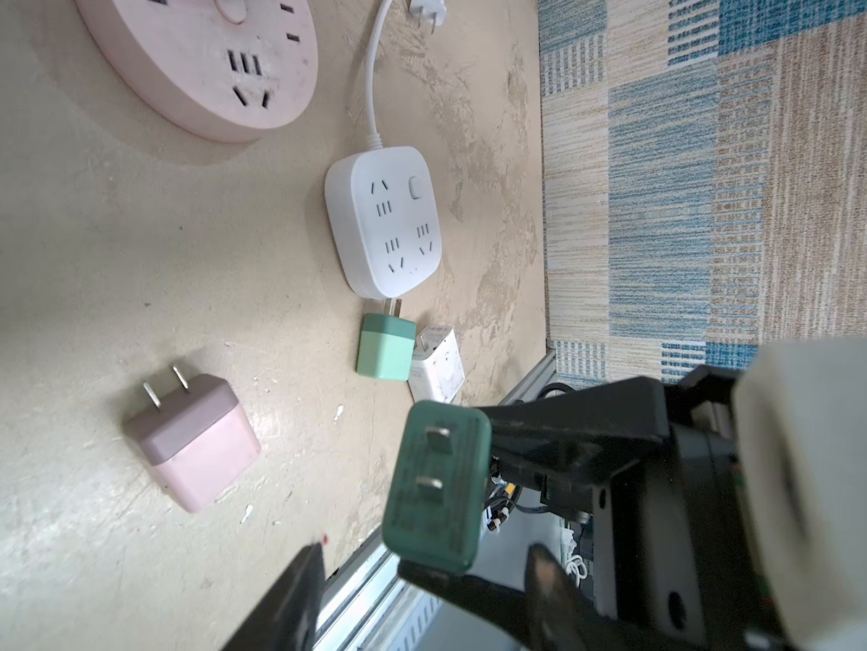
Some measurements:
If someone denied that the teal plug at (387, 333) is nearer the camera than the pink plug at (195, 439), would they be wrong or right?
right
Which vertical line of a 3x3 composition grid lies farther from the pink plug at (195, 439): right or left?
right
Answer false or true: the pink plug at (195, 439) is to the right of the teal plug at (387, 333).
false
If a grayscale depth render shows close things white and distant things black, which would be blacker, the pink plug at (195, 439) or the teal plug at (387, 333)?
the teal plug
